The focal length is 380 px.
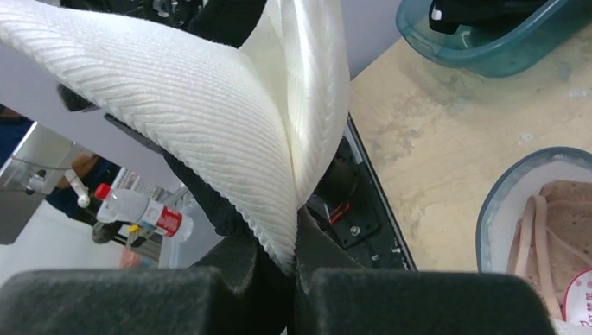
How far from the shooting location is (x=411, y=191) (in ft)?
1.681

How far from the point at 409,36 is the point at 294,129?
1.668ft

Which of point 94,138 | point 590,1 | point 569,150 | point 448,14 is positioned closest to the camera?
point 569,150

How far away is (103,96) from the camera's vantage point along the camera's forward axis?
78 mm

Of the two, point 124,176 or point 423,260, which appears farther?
point 124,176

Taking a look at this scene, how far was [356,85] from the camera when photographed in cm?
72.3

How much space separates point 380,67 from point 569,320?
0.507 metres

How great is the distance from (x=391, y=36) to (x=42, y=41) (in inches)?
28.91

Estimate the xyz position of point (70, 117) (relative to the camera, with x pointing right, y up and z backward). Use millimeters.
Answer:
(-597, 131, -961)

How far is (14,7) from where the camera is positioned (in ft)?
0.244

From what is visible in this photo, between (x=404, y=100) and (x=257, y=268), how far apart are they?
576 millimetres

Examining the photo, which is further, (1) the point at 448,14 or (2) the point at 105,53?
(1) the point at 448,14

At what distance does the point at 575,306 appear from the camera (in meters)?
0.292

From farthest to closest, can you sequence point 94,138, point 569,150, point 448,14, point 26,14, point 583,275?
point 94,138 → point 448,14 → point 583,275 → point 569,150 → point 26,14

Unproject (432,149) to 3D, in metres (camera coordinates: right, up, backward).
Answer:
(0.186, 0.024, -0.520)

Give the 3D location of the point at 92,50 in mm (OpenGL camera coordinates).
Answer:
(-44, 25, -78)

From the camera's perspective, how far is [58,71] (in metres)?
0.075

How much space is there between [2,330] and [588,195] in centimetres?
38.5

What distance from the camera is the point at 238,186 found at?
0.287 feet

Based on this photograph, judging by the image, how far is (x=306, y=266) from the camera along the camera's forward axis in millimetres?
78

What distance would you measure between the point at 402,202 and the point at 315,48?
0.437 m

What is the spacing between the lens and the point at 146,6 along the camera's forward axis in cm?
23.9

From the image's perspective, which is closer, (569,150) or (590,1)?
(569,150)
